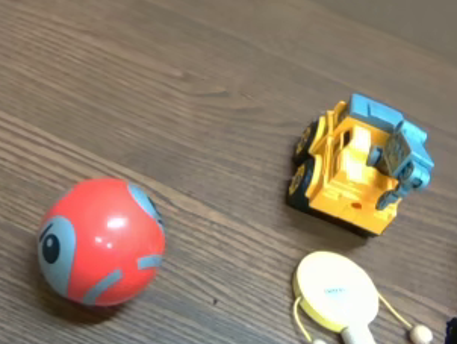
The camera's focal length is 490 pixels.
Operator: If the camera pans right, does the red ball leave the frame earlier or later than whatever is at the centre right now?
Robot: Earlier.
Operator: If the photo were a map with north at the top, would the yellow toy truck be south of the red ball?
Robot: No.
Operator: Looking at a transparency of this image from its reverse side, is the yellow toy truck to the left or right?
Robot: Left.
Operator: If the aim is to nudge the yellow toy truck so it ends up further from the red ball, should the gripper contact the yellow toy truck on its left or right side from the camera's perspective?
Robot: Left.
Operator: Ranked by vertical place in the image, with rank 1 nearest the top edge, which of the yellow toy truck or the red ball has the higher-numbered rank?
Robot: The red ball.
